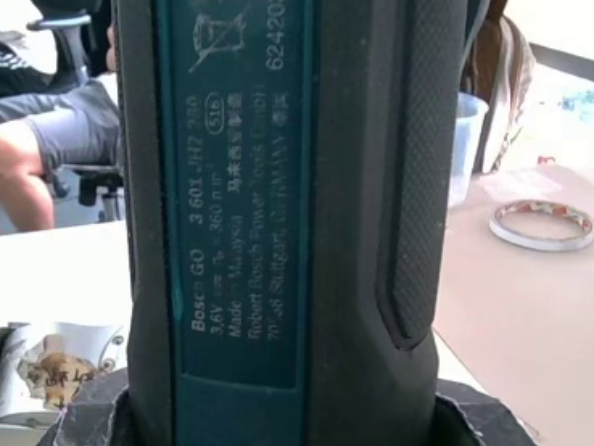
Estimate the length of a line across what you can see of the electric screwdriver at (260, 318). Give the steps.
True size ≈ 3.2 cm
Edges: (134, 318), (432, 318)
Apparent size = 432 - 134 = 298 px
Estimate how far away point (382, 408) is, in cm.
6.8
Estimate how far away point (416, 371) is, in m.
0.069
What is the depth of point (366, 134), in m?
0.059
